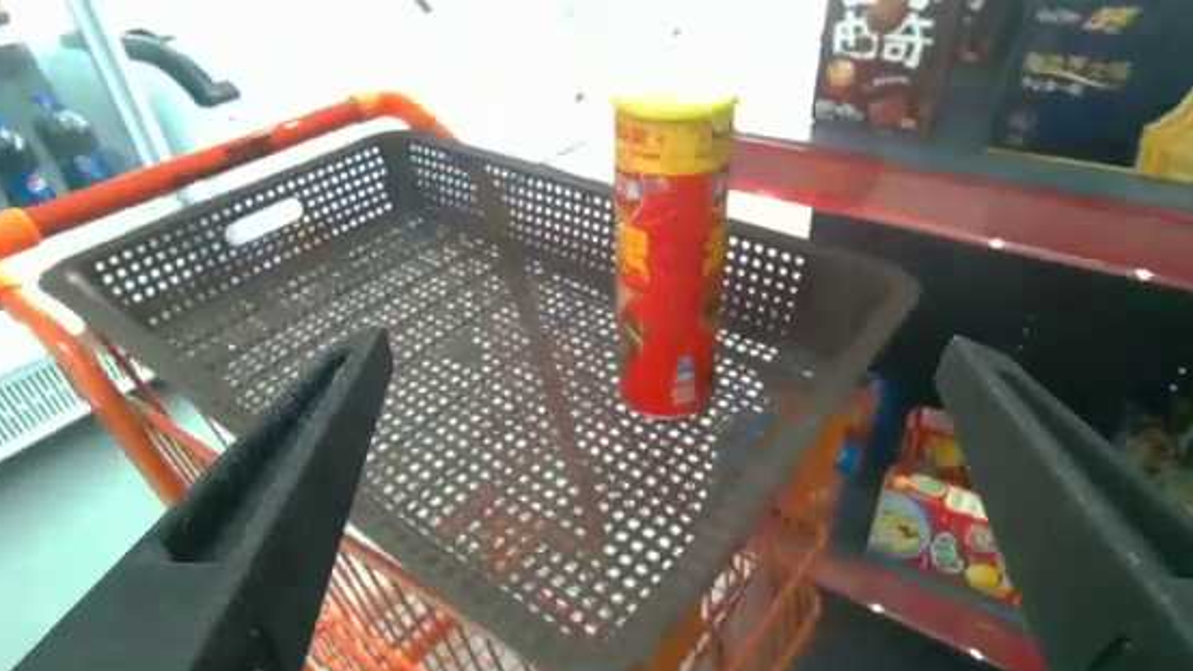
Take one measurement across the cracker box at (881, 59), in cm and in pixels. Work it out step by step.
True span ≈ 8.7 cm
Edge pixels: (822, 53), (946, 67)
Span in pixels = sqrt((946 - 822)^2 + (67 - 53)^2) = 125 px
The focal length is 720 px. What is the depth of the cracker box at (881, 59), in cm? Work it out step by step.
Distance from the camera = focal length * true span / span in pixels = 720 * 8.7 / 125 = 50.1 cm
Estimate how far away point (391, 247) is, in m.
0.654
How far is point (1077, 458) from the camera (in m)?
0.097
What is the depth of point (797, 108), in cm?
57.6
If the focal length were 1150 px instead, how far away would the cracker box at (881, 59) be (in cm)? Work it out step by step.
Distance from the camera = focal length * true span / span in pixels = 1150 * 8.7 / 125 = 80.0 cm
